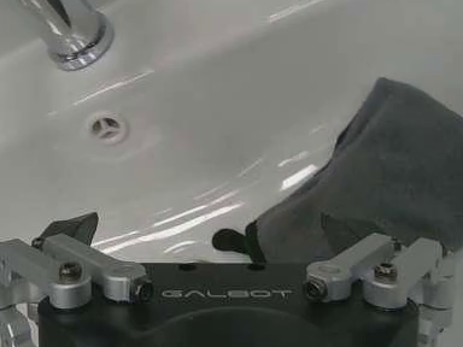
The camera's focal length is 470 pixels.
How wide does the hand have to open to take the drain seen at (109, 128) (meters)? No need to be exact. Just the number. 0.03
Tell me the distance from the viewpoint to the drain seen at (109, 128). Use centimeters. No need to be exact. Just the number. 33
